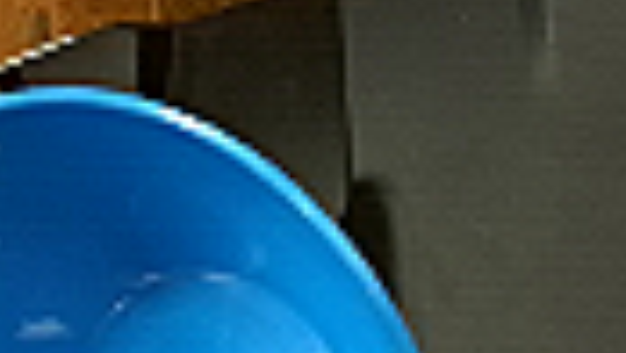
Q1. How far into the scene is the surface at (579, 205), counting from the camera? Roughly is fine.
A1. The surface at (579, 205) lies at roughly 0.39m from the camera.

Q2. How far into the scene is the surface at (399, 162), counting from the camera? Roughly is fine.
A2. The surface at (399, 162) lies at roughly 0.45m from the camera.

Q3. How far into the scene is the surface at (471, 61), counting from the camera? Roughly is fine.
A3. The surface at (471, 61) lies at roughly 0.44m from the camera.

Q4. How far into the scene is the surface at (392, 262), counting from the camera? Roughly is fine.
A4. The surface at (392, 262) lies at roughly 0.43m from the camera.

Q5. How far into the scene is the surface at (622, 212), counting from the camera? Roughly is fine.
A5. The surface at (622, 212) lies at roughly 0.38m from the camera.

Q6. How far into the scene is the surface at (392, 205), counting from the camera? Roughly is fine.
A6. The surface at (392, 205) lies at roughly 0.44m from the camera.

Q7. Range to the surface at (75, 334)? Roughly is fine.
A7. The camera sees the surface at (75, 334) at a depth of 0.18m.

